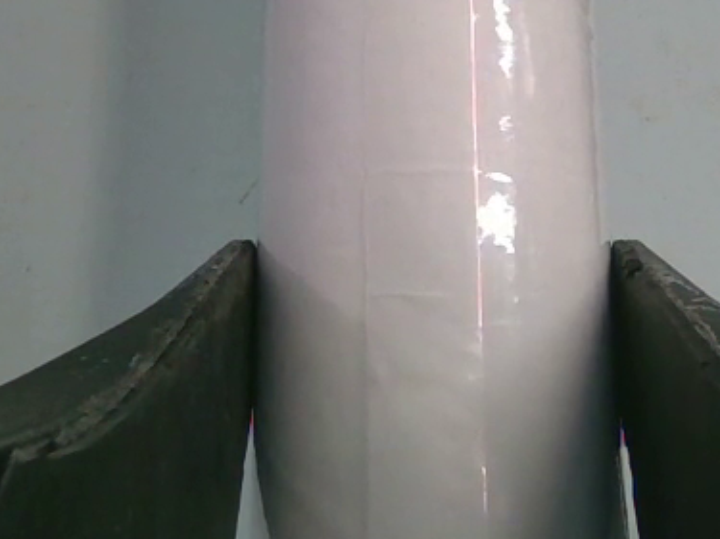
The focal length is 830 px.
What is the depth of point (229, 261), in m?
0.129
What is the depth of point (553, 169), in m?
0.124
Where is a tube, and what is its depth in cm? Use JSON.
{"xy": [436, 417], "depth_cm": 11.2}
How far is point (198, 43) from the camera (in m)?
0.362
